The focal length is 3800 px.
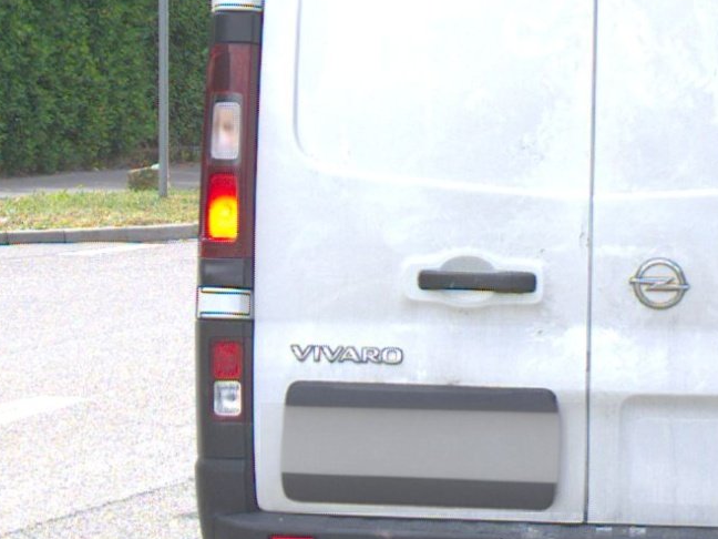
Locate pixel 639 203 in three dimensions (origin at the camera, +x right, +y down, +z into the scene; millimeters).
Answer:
(611, -144, 8292)

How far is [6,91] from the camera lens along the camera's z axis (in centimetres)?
3523

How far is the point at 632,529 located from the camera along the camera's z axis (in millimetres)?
8298

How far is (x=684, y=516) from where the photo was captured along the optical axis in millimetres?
8295

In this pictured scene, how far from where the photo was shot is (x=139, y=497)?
495 inches

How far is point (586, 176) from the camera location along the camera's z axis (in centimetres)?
830

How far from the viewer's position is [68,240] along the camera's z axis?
2838 centimetres

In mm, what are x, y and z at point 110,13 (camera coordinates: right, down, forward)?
(-2453, -2497, 37278)

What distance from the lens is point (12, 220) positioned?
94.4 feet

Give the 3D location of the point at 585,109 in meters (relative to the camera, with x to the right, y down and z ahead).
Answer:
(0.49, -0.35, 8.31)

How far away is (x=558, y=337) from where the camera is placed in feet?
27.3

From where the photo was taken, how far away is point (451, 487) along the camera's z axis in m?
8.36
